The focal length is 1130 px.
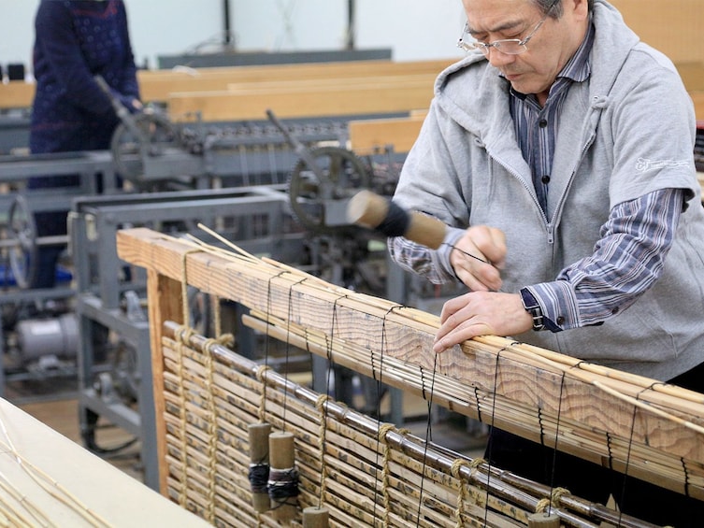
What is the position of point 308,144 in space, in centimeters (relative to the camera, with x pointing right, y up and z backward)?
(-18, 50, -470)

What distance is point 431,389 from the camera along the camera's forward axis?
1.69 metres

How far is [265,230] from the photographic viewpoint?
5244 mm

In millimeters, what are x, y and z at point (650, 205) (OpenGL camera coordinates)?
(406, 80, -1535)

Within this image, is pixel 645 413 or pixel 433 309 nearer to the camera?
pixel 645 413

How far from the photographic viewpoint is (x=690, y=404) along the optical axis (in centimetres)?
127

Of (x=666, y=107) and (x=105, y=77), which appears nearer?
(x=666, y=107)

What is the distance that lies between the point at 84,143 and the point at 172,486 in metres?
3.28

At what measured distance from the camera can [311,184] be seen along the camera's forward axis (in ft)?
13.1

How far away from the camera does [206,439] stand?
225 cm

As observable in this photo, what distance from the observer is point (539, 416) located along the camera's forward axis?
4.94ft

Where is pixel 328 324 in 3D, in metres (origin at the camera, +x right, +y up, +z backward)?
(-0.04, -0.10, -1.80)

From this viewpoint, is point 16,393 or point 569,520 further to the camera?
point 16,393

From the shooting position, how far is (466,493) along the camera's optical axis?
162 cm

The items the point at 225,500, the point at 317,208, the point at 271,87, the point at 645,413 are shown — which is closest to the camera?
the point at 645,413

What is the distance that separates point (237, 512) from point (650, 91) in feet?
3.68

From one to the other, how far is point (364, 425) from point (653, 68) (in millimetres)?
697

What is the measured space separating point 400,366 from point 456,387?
0.40 feet

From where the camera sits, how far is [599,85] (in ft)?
5.44

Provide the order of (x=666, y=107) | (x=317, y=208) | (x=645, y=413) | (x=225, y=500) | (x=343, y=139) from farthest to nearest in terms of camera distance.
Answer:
(x=343, y=139) > (x=317, y=208) > (x=225, y=500) > (x=666, y=107) > (x=645, y=413)

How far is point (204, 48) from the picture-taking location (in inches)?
534

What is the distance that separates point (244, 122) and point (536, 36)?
4131 mm

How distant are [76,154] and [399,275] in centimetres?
181
